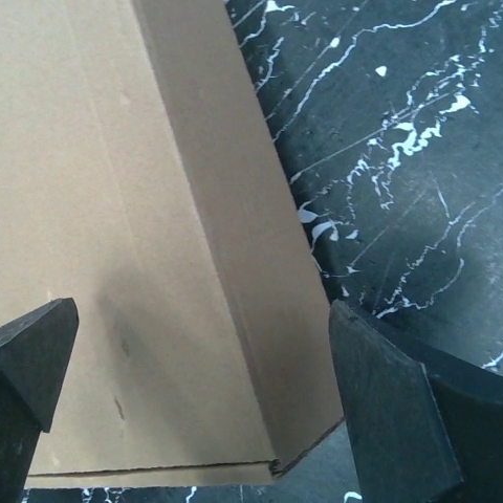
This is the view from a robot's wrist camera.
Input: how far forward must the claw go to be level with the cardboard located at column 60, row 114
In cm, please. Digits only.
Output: 7.1
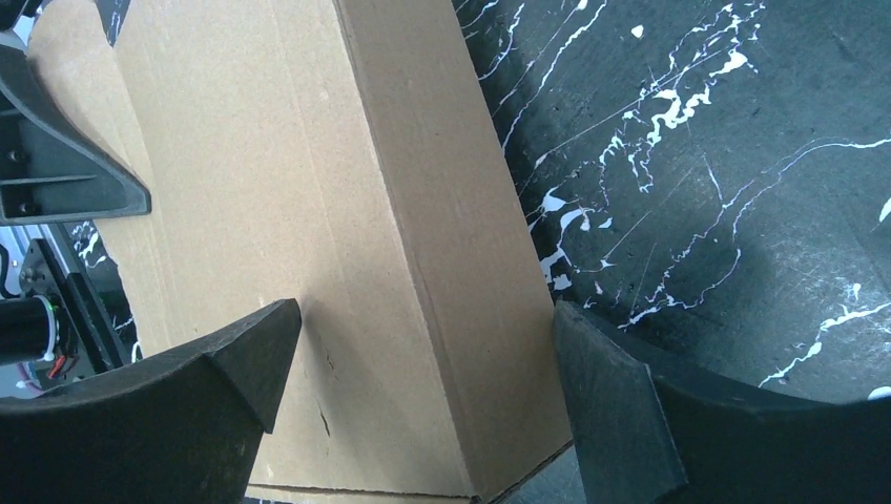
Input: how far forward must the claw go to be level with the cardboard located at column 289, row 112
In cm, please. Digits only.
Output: 5.7
